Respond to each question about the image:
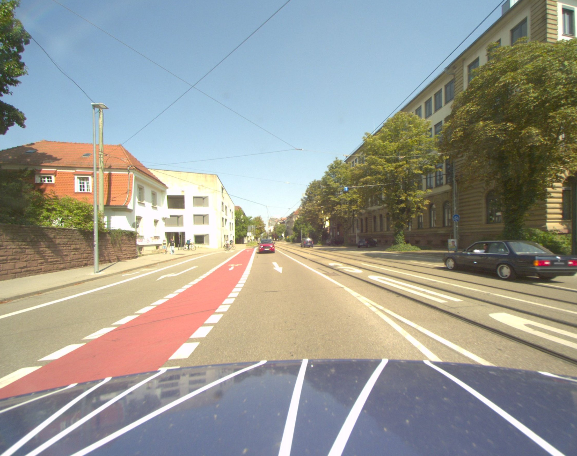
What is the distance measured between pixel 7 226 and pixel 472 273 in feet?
67.5

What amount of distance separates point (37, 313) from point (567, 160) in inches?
787

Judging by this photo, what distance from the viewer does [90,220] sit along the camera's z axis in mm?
15871

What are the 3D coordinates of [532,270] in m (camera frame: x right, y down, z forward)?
(7.24, 1.25, 6.37)

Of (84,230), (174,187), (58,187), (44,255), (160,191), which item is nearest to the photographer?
(44,255)

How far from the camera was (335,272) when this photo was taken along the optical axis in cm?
1111

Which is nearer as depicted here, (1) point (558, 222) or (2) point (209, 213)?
(1) point (558, 222)

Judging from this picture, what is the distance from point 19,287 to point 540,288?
721 inches

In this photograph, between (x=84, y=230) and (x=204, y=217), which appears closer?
(x=84, y=230)

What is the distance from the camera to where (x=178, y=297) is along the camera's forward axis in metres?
7.63

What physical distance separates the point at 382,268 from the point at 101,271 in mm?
15815

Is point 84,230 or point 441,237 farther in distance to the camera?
point 441,237

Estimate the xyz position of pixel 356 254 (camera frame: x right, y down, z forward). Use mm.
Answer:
(6458, 2540, 21533)

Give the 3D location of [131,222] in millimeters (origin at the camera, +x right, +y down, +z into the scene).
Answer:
(-14051, -410, 22626)

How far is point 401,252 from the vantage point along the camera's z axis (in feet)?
74.5

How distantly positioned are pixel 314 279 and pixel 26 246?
1321 cm

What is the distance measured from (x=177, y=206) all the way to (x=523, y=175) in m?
46.1

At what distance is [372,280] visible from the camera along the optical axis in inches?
340

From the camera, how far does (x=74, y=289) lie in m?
9.98

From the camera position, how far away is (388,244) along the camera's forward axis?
120ft

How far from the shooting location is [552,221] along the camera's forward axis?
50.9ft

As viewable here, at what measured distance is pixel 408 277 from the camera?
8.83 m

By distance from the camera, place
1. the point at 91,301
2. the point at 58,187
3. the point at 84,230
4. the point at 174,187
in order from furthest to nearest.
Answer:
the point at 174,187, the point at 58,187, the point at 84,230, the point at 91,301
